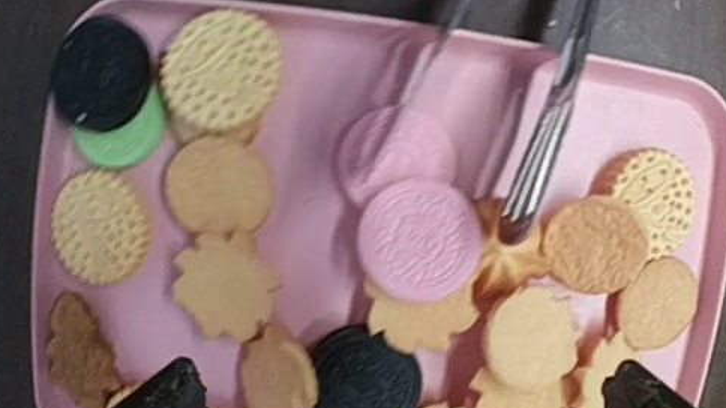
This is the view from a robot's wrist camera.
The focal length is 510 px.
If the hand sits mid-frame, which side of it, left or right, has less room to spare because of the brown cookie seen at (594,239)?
Right.
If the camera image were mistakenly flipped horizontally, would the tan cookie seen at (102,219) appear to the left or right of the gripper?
Right.
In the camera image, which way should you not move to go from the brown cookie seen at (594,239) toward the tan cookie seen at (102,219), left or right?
Right.
